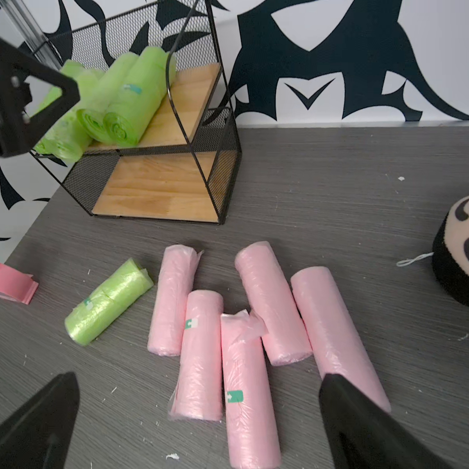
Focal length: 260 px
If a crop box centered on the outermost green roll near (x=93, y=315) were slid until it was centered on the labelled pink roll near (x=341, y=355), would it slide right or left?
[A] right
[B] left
A
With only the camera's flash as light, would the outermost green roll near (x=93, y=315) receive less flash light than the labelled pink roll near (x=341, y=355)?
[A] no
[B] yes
B
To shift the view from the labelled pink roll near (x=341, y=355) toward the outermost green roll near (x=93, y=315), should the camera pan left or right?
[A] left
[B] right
A
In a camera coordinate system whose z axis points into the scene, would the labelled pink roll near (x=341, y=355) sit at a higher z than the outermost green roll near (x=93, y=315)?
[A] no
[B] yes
A
